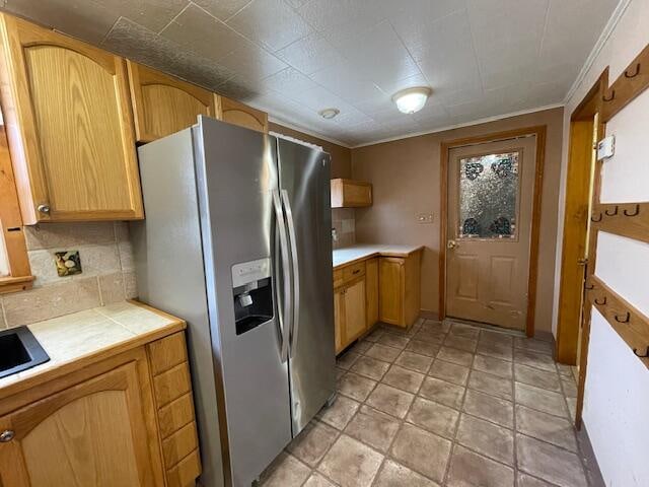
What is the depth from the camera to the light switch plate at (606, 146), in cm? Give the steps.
Edge pixels: (606, 136), (606, 159)
True span across the line of sight ≈ 10.7 cm
Span in the image = 159 - 136 = 23 px
Focal length ≈ 260 px
Distance = focal length × true span / span in the image = 260 × 10.7 / 23 = 121.0 cm
